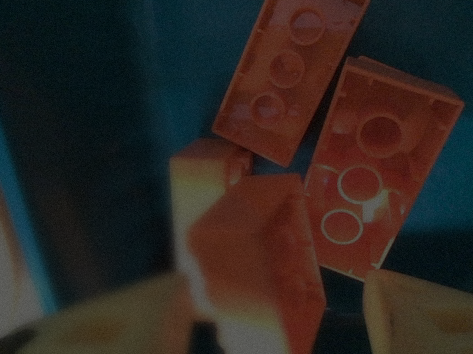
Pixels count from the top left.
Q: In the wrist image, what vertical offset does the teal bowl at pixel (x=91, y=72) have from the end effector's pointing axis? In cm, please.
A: Up by 4.6 cm
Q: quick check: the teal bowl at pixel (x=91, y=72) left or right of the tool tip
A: Left
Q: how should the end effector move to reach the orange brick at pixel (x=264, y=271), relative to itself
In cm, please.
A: Left by 0.3 cm; up by 1.8 cm; back by 1.3 cm
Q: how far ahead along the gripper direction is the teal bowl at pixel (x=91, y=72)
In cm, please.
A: 5.0 cm
